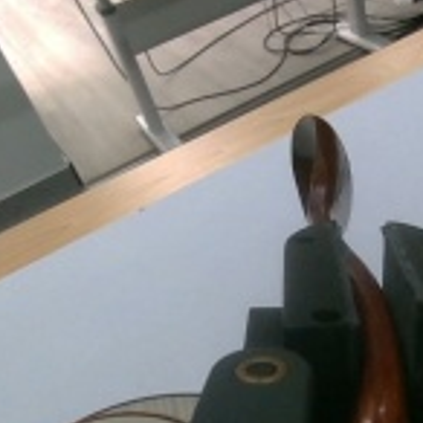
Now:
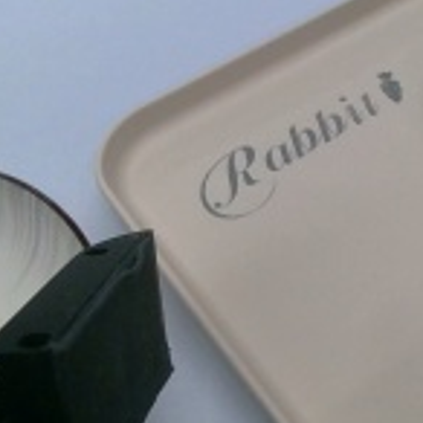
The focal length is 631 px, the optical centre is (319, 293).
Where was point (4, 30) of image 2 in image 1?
[224, 263]
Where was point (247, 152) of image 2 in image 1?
out of view
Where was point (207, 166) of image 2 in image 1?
hidden
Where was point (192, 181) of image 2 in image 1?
hidden
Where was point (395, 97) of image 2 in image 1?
out of view
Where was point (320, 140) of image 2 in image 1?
out of view
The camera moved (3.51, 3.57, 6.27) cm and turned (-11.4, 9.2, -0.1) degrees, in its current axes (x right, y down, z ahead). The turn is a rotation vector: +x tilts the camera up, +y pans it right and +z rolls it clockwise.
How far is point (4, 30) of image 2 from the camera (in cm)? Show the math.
Match in image 1: (224, 263)
Lens distortion: small
Without the rotation = (224, 263) rotated by (11.4, -9.2, 0.1) degrees = (112, 130)
Shift in x = 112 − 4 = 108 px
Pixels from centre = 112 − 319 = -207 px
Depth = (focal length × move right − pixels from centre × move ahead) ÷ shift = (631 × 3.51 − (-207) × 6.27) ÷ 108 = (2214.81 − (-1297.89)) ÷ 108 = 3512.7 ÷ 108 = 32.5 cm
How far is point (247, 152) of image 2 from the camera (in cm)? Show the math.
Match in image 1: out of view, so can't triangulate
Depth by eye ≈ 25.2 cm
